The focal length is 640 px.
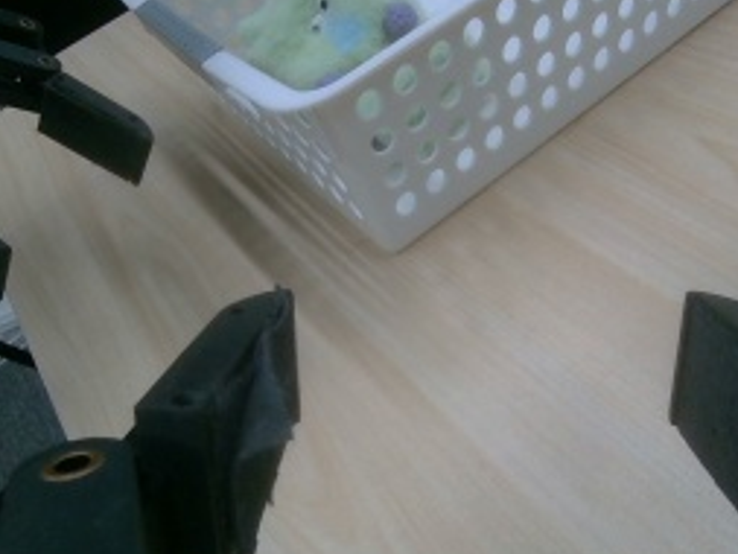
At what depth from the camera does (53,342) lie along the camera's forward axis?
11.66 inches

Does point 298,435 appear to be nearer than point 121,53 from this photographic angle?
Yes

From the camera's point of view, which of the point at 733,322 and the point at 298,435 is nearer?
the point at 733,322

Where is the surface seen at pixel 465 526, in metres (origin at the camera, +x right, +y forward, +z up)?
(0.028, 0.181, -0.073)

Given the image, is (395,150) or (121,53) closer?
(395,150)

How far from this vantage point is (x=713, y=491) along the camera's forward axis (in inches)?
6.40

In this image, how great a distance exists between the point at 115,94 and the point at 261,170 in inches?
6.28

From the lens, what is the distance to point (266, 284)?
0.27 m

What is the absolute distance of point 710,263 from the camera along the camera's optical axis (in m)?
0.20

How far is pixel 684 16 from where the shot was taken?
26.5 cm

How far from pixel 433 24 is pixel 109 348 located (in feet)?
0.62

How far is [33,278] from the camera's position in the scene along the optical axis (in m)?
0.33

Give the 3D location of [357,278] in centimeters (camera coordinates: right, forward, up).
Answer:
(-0.4, 25.6, -0.1)

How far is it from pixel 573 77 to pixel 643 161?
4.4 centimetres

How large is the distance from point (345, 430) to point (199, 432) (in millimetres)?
153

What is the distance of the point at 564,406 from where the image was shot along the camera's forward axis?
0.630 ft

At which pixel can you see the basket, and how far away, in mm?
[468,100], 224 mm

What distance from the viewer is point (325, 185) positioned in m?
0.26
